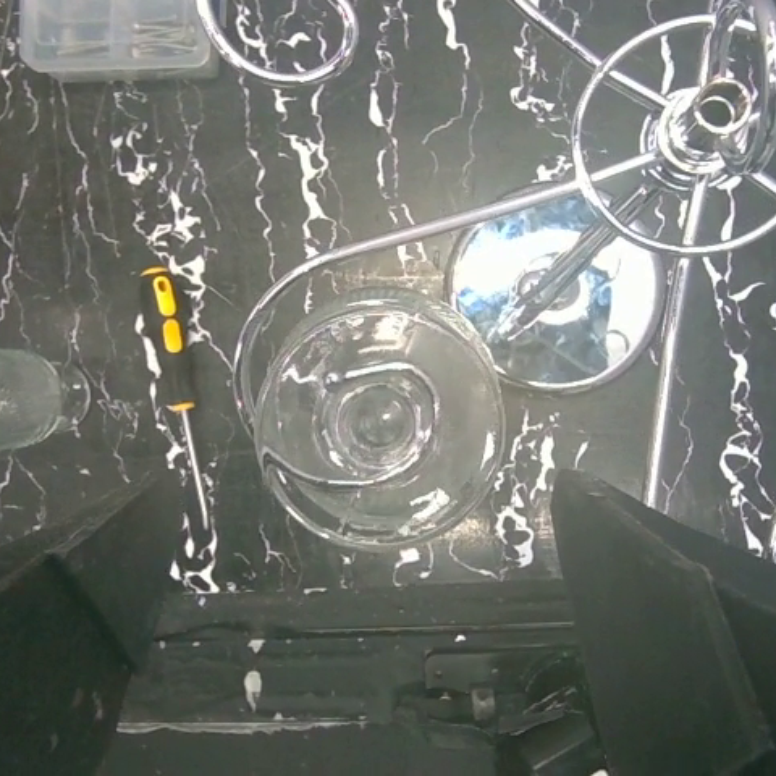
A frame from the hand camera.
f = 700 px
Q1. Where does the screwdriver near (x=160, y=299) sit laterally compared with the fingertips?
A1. 5.5 inches left.

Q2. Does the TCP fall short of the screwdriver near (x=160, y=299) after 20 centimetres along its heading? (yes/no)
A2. Yes.

